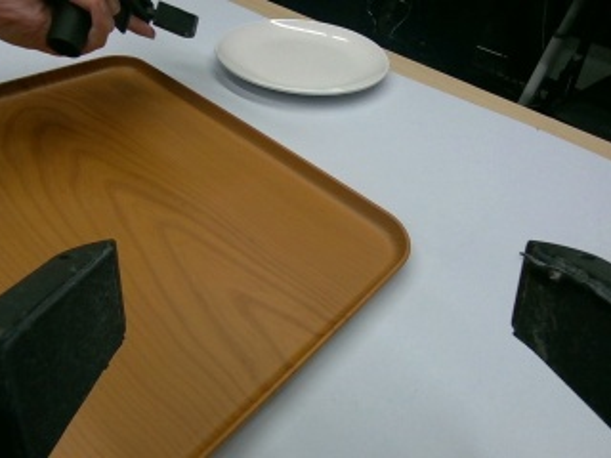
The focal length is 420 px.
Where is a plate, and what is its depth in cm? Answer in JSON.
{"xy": [308, 58], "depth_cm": 49.8}
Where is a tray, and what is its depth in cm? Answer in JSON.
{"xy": [73, 157], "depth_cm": 33.1}
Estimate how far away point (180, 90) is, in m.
0.410
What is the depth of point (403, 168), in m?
0.362
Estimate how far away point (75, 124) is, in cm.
36.3
